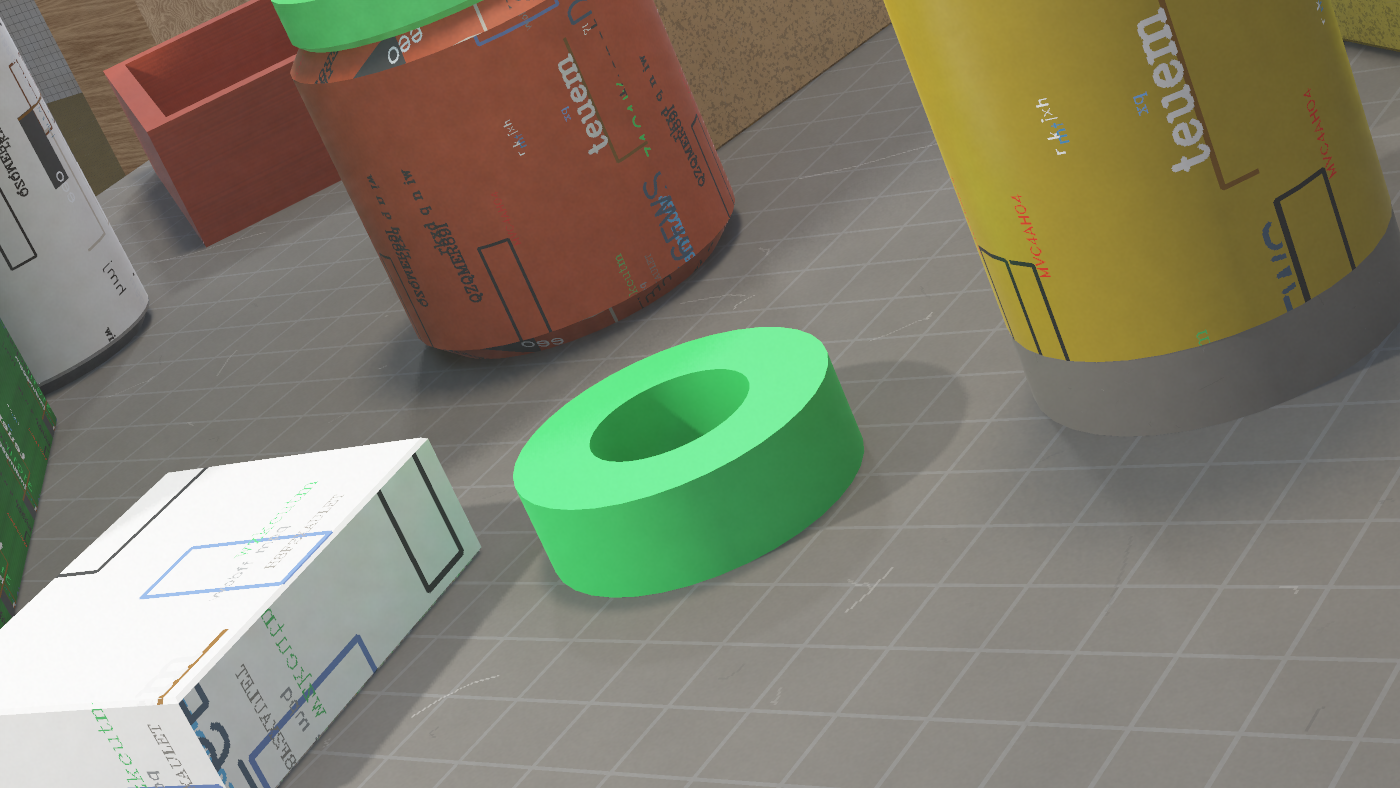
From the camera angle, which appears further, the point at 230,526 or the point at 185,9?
the point at 185,9

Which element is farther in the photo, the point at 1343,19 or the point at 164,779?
the point at 1343,19

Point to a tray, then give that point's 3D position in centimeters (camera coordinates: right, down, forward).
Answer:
(231, 131), at (-14.3, -8.0, 74.6)

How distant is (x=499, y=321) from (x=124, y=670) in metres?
0.155

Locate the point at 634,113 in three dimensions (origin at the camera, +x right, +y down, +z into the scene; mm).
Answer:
(-15, -63, 547)

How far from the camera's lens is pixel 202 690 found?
411mm

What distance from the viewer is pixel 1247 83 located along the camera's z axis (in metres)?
0.388

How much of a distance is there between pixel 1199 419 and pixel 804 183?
20.1 cm

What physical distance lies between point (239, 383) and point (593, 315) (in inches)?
4.74

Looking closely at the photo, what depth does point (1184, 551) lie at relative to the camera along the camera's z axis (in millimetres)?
378

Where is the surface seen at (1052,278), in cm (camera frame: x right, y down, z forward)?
(5.9, -1.9, 40.8)

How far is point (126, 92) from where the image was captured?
2.633ft

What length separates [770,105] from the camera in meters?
0.653

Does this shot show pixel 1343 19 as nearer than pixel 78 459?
Yes

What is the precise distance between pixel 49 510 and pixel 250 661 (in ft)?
0.634

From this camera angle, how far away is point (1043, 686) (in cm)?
36.0

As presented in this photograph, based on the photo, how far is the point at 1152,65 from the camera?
0.383 meters

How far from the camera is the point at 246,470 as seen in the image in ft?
1.603
